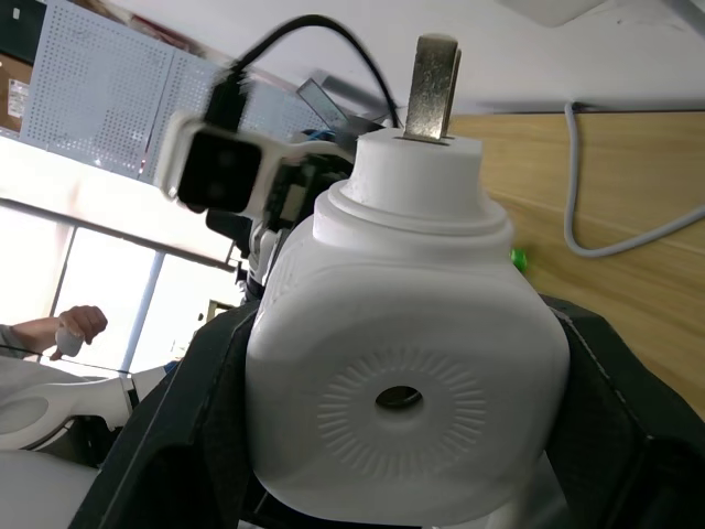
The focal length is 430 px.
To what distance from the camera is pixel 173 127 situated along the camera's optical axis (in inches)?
8.49

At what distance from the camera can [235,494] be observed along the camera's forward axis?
0.232 ft

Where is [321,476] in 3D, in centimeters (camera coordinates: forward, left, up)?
(8.2, 0.6, -4.0)

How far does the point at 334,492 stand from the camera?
83 millimetres

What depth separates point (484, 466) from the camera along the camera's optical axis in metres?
0.082

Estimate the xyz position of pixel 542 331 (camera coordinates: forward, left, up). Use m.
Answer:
(0.071, -0.031, -0.011)

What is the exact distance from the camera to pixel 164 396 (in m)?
0.064

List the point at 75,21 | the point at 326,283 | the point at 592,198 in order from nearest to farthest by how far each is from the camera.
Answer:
the point at 326,283 → the point at 592,198 → the point at 75,21

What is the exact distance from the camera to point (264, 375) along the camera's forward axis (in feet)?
0.235

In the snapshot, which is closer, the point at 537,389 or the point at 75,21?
the point at 537,389

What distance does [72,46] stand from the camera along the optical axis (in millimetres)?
1104

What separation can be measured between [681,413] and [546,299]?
34 millimetres

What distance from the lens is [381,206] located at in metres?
0.074

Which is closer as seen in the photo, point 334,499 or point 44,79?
point 334,499

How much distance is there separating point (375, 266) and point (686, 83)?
37.2 centimetres

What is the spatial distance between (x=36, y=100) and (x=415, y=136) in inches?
55.37

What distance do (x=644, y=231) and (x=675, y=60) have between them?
0.125m

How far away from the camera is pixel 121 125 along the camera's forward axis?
1206 millimetres

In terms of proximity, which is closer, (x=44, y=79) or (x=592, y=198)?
(x=592, y=198)

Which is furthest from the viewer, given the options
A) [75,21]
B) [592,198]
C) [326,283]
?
[75,21]

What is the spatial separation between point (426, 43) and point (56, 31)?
1391 millimetres

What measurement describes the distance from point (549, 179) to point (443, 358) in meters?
0.447

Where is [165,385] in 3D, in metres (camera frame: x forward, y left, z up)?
(0.068, 0.030, -0.019)
